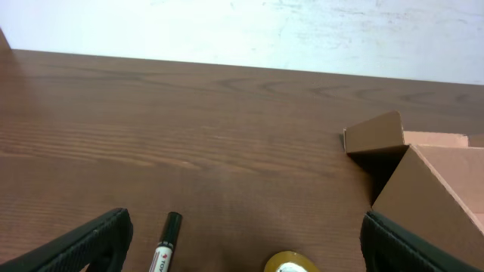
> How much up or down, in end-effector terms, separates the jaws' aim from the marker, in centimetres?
12.1 centimetres down.
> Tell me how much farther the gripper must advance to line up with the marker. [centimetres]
8.3 centimetres.
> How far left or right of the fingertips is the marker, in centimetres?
7.3 centimetres to the left.
